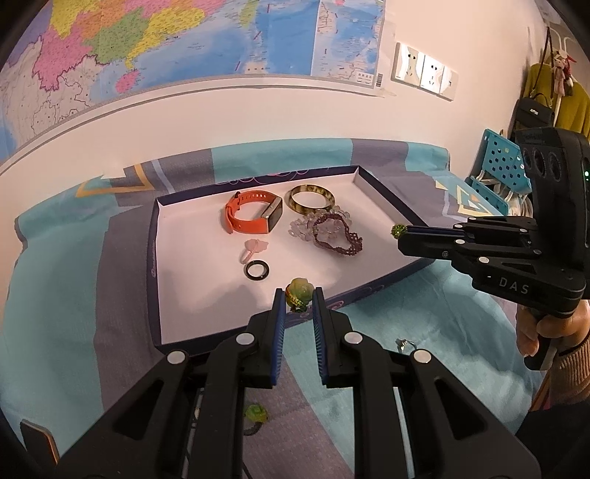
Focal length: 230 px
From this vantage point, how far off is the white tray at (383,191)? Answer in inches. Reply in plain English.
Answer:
Roughly 11.9 inches from the viewpoint.
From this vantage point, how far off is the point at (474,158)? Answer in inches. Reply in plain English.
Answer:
Roughly 25.5 inches from the viewpoint.
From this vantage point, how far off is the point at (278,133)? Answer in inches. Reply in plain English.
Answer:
Roughly 13.5 inches from the viewpoint.
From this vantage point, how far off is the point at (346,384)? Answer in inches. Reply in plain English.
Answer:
Roughly 2.6 inches from the viewpoint.
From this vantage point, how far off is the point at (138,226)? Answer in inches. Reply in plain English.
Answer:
Roughly 9.2 inches from the viewpoint.
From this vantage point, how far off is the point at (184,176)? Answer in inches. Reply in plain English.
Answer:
Roughly 11.9 inches from the viewpoint.
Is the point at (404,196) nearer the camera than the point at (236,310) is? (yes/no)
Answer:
No.
